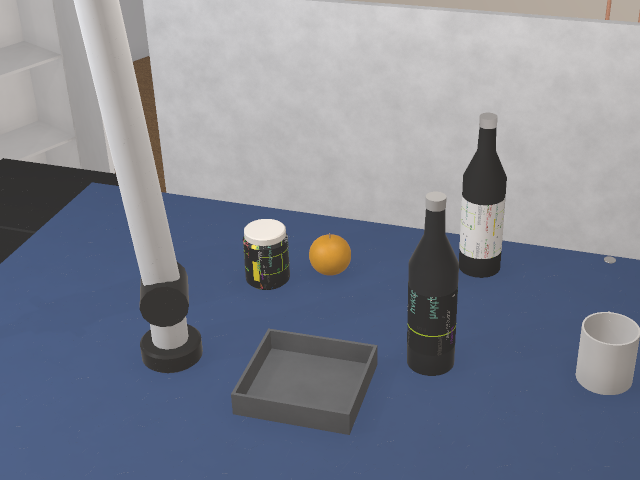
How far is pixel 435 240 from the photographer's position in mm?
1474

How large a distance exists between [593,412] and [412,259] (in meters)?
0.35

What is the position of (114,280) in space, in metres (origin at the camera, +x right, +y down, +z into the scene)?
(-0.378, 0.075, 1.842)

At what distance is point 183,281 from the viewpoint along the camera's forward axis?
1568mm

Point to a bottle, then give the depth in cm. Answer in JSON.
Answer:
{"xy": [483, 206], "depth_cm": 173.8}

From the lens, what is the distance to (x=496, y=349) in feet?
5.35

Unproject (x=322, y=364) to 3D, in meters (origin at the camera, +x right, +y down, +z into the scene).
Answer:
(0.004, 0.200, 1.606)

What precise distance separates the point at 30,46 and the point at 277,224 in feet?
5.86

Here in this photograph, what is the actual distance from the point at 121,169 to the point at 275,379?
0.41 m

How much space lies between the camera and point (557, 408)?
1.50 m

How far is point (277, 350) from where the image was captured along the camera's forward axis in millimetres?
1641

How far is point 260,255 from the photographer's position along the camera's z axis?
175.6 centimetres

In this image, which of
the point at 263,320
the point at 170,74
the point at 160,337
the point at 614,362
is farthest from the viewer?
the point at 170,74

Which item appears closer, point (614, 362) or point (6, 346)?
point (614, 362)

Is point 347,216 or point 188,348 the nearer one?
point 188,348

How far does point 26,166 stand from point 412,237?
1377 mm

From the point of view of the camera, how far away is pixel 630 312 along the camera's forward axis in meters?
1.71

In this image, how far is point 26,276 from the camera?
6.112 ft
